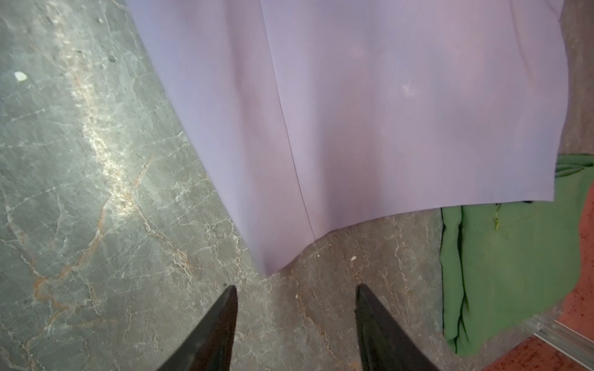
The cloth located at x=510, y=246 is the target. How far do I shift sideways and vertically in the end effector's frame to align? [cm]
24.9 right, 8.2 down
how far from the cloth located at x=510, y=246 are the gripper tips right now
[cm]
29.0
